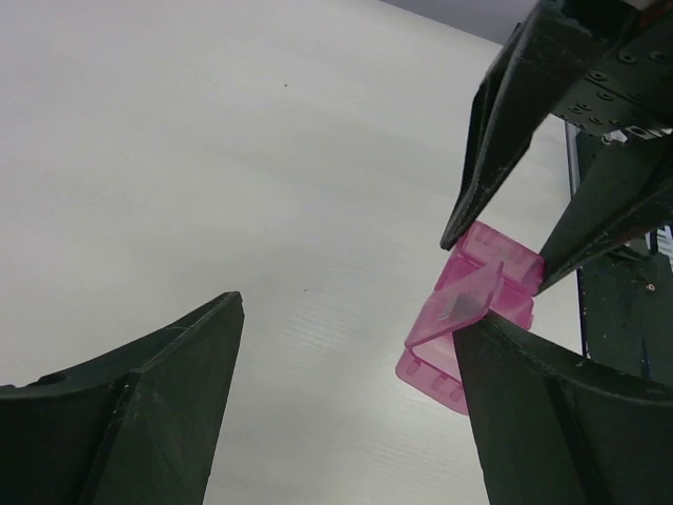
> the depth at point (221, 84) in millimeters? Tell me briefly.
I'd say 464 mm.
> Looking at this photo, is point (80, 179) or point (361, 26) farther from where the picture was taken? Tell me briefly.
Point (361, 26) is further.
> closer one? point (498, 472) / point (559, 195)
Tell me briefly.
It looks like point (498, 472) is nearer.
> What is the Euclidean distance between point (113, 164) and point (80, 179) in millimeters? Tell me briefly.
approx 31 mm
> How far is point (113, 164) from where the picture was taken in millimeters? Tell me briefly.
It's 382 mm away.
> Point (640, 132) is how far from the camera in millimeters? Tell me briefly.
I'd say 165 mm.
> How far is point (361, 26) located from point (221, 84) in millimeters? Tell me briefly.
Just about 238 mm.
